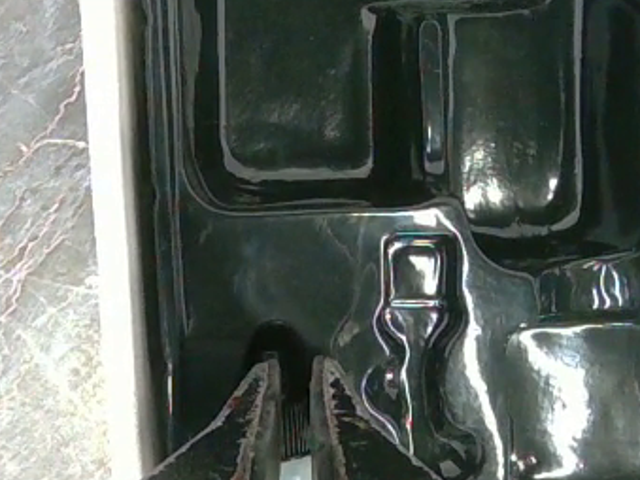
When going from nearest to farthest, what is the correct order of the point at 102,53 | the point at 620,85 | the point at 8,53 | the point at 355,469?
the point at 355,469 < the point at 102,53 < the point at 620,85 < the point at 8,53

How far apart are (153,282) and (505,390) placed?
2.98 inches

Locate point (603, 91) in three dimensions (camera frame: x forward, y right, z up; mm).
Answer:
(173, 65, 34)

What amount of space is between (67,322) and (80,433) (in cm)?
3.1

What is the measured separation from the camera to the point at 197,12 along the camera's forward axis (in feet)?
0.599

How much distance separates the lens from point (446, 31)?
185 mm

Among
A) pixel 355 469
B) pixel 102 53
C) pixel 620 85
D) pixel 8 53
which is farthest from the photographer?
pixel 8 53

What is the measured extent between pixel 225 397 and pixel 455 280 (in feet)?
0.183

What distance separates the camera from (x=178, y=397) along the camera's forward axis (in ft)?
0.477

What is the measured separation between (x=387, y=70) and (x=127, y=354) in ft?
0.316

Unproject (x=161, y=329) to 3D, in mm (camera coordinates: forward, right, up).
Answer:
(144, -31, -18)

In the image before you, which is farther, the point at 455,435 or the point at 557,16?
the point at 557,16

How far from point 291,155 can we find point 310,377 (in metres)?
0.065

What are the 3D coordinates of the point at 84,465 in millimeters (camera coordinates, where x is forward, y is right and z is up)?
(198, -65, -62)

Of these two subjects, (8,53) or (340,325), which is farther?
(8,53)

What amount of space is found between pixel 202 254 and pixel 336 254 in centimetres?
2.6

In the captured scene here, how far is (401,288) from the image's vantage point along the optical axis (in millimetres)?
150

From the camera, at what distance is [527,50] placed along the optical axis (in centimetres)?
18.1

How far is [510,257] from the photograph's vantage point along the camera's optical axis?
162 mm

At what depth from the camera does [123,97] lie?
0.136m

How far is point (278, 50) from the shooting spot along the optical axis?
18.8cm

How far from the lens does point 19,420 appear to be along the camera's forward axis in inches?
7.72

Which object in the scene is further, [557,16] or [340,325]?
[557,16]
